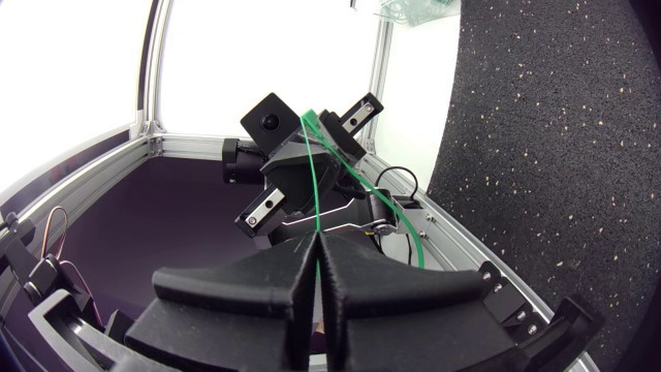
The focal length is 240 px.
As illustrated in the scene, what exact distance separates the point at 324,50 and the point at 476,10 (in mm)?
496

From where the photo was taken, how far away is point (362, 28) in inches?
26.67

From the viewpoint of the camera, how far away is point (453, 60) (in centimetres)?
39.7

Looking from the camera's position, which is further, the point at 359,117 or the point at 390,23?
the point at 390,23

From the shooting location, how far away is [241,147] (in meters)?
0.27

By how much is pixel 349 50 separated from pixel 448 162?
510 millimetres

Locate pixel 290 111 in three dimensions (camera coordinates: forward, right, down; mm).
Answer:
(210, -28, -58)

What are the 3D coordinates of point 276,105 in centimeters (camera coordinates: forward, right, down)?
(20.7, -4.1, -6.3)

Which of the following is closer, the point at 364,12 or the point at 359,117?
the point at 359,117

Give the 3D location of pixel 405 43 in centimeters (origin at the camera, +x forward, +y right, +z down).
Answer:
(58.3, 24.8, -38.3)

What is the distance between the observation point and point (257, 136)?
213 millimetres

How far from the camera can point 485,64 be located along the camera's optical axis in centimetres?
30.3

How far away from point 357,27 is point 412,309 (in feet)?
2.72

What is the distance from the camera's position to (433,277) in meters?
0.04

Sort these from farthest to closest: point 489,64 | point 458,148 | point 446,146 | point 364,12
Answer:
point 364,12, point 446,146, point 458,148, point 489,64

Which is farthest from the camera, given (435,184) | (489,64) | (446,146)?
(435,184)

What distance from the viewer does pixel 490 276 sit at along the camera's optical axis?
0.824ft

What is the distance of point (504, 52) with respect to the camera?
257mm

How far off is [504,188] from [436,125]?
23.1 cm

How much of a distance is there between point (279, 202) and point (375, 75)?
2.192 feet

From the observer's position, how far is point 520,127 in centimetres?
24.9

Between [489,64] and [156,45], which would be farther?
[156,45]

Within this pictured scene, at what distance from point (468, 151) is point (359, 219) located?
0.780ft
